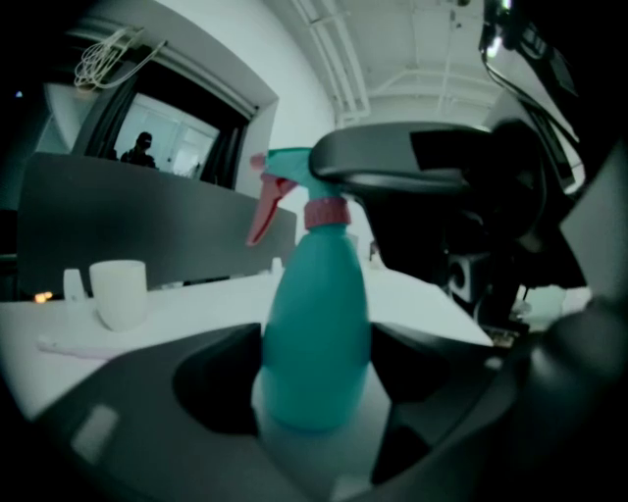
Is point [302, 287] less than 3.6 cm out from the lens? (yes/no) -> No
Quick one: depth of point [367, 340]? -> About 7 cm
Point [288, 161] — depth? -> About 8 cm
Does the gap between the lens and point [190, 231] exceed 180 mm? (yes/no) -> Yes
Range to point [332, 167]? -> About 7 cm
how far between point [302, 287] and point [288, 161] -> About 8 cm
